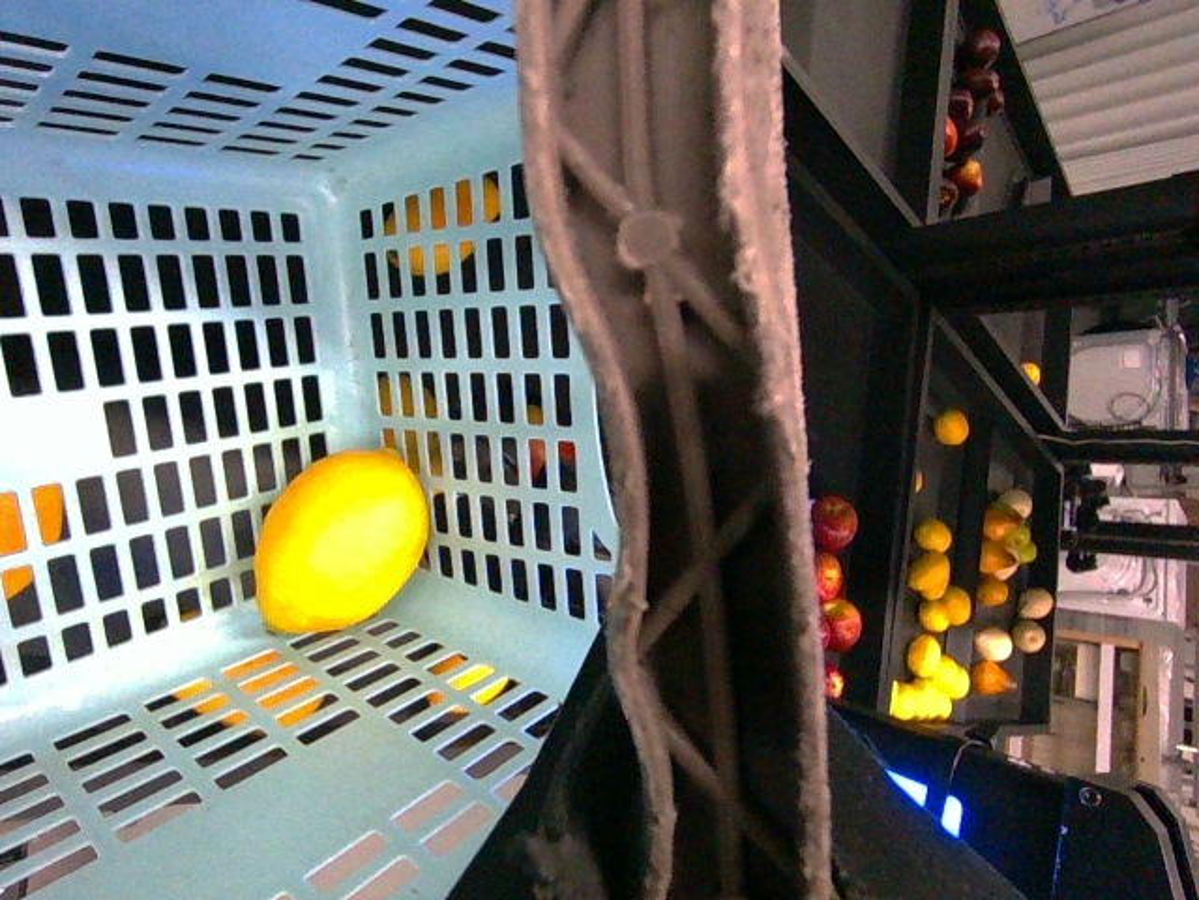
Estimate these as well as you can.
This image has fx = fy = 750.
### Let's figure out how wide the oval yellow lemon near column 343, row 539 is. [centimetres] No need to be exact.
roughly 7 centimetres

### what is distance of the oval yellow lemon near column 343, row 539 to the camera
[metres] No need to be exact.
roughly 0.31 metres

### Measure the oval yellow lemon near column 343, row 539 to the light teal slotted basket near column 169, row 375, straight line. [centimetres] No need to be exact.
roughly 9 centimetres

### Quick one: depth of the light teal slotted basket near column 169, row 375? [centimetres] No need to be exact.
roughly 29 centimetres

